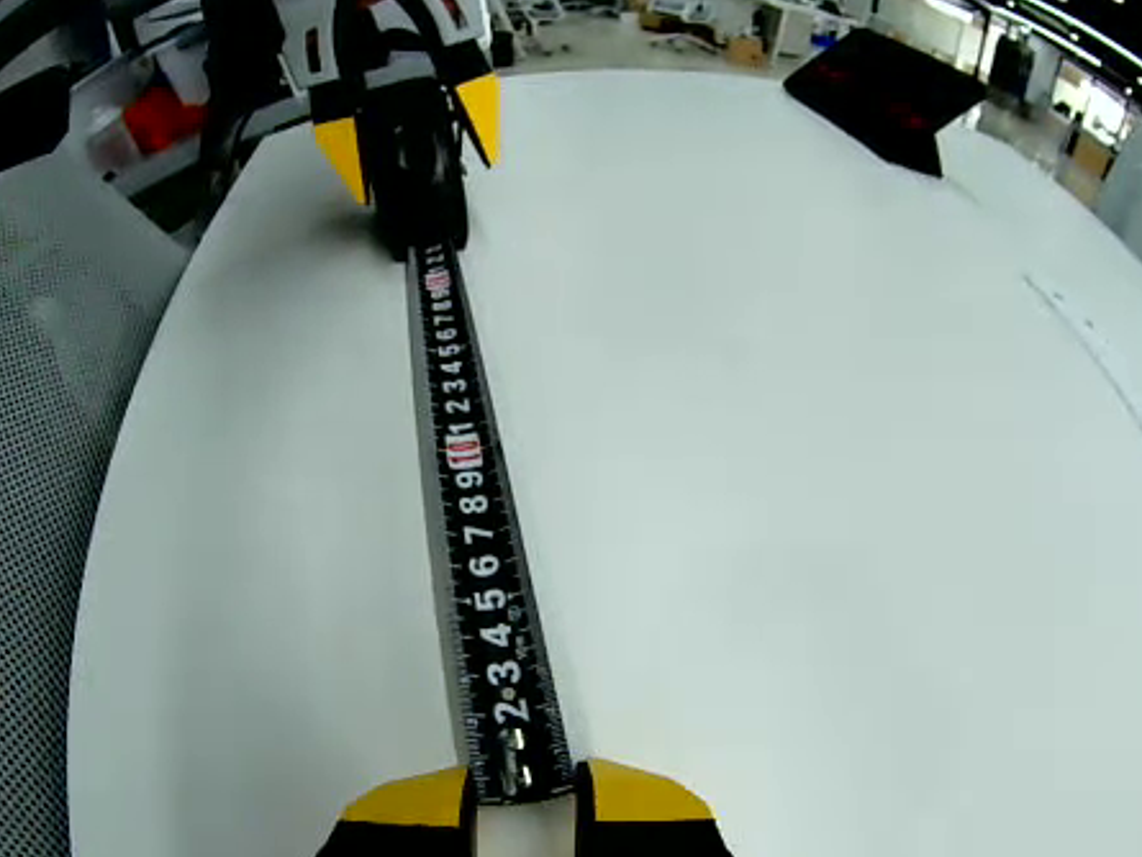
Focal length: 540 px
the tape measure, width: 1.0 in
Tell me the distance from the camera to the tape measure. 4.6 in
